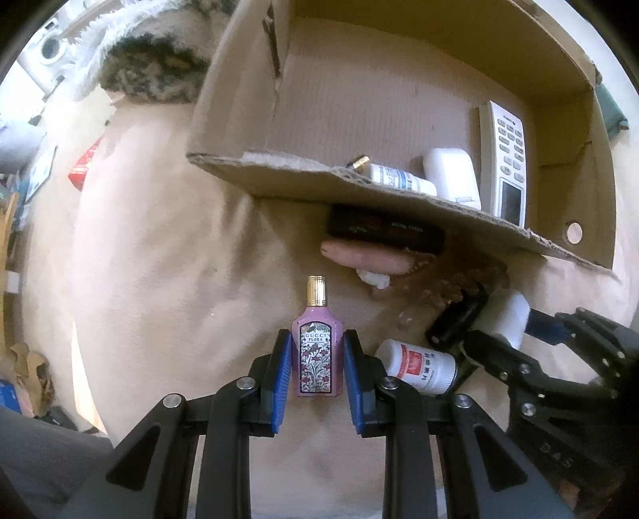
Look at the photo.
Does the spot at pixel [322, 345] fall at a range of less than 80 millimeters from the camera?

No.

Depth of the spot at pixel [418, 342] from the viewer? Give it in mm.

About 140 millimeters.

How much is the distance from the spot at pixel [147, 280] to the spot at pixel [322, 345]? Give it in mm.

About 113 millimeters.

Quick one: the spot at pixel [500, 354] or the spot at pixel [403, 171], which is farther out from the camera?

The spot at pixel [403, 171].

